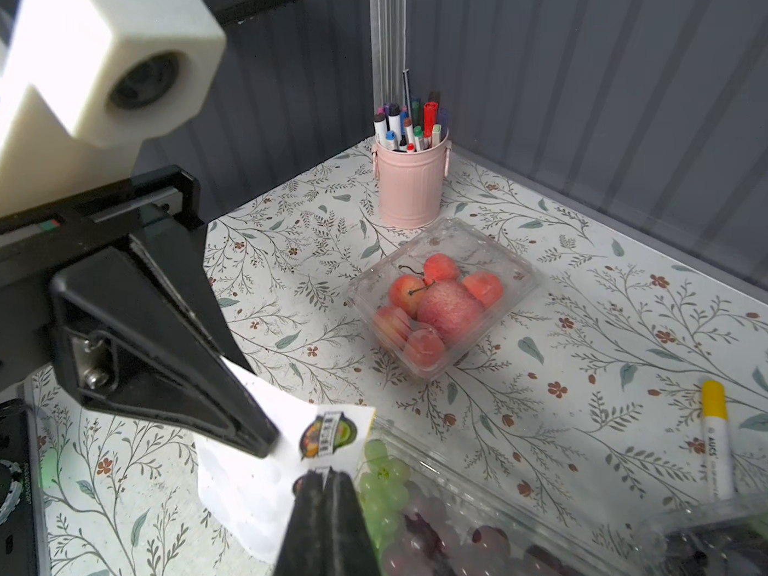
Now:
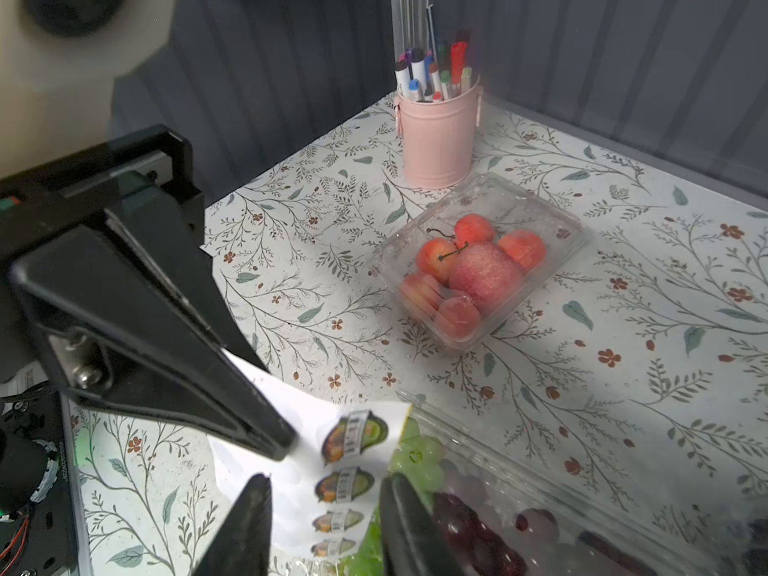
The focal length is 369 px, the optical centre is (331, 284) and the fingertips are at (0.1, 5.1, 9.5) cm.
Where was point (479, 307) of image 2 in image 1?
[443, 339]
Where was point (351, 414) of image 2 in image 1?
[326, 414]
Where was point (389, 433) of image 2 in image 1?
[357, 435]
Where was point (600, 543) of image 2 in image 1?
[545, 556]
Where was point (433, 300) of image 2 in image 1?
[402, 331]
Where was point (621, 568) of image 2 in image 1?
out of view
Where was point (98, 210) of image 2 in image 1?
[124, 235]
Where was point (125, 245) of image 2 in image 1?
[145, 265]
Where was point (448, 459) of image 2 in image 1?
[413, 481]
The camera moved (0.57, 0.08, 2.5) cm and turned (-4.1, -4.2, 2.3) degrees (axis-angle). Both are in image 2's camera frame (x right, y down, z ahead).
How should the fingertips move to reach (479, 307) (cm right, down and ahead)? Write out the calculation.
Same point in image 1: (443, 339)
Lens distortion: small
With the camera's turn undone = (443, 339) rotated by (4.1, 4.2, -2.3) degrees = (474, 308)
Disparity in x = 474 - 479 = -5 px, too small to triangulate
Estimated depth ≈ 31.0 cm
Right of the camera = (x - centre x) × depth / focal length = (479 - 331) × 31.0 / 369 = 12.4 cm
Down from the camera = (y - centre y) × depth / focal length = (307 - 284) × 31.0 / 369 = 1.9 cm
From the fingertips = (right, down, depth) - fingertips = (12.4, 1.9, 31.0) - (0.1, 5.1, 9.5) = (12.3, -3.2, 21.5) cm
Is that point where the fingertips would close? no
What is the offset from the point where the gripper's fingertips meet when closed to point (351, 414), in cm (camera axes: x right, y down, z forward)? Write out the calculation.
Same point in image 1: (326, 414)
Lens distortion: small, but non-square pixels can throw off triangulation
Estimated depth ≈ 9.8 cm
Right of the camera ≈ 0.5 cm
Down from the camera ≈ 3.2 cm
From the fingertips = (right, down, depth) - fingertips = (0.5, 3.2, 9.8) - (0.1, 5.1, 9.5) = (0.4, -1.9, 0.3) cm
Is that point where the fingertips would close? maybe
